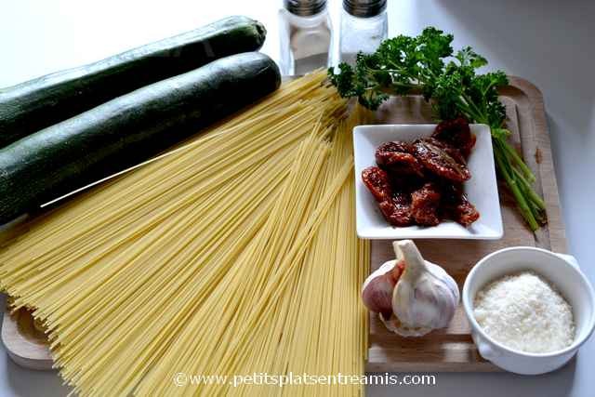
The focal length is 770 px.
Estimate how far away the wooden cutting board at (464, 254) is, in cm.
50.9
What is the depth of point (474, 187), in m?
0.51
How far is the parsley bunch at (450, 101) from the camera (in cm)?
54.4
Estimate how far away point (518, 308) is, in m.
0.44
